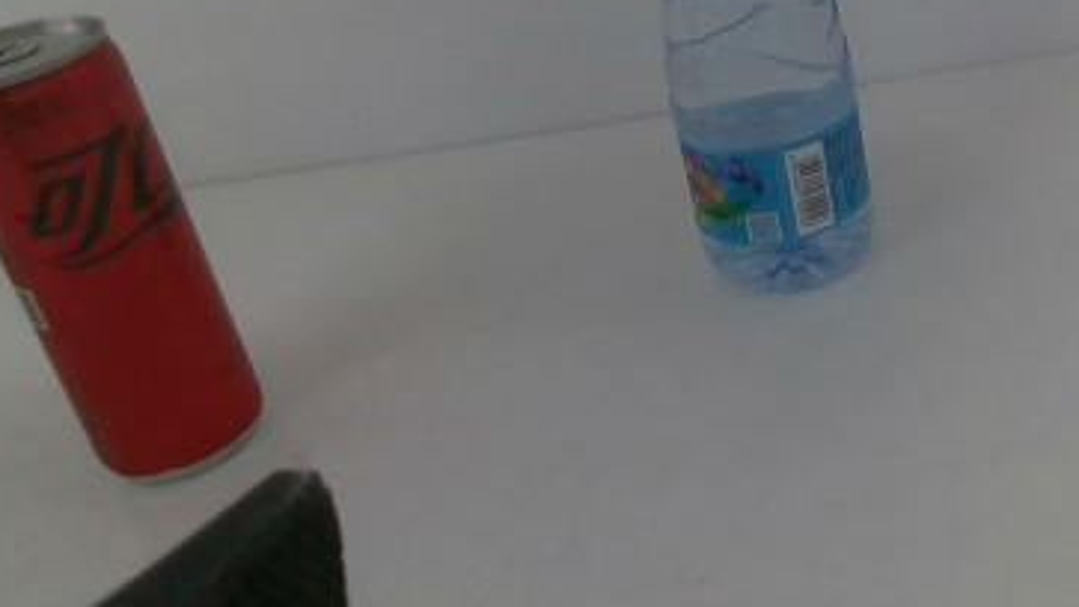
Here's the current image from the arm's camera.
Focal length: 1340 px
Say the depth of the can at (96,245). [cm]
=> 41.1 cm
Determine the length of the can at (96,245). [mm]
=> 156 mm
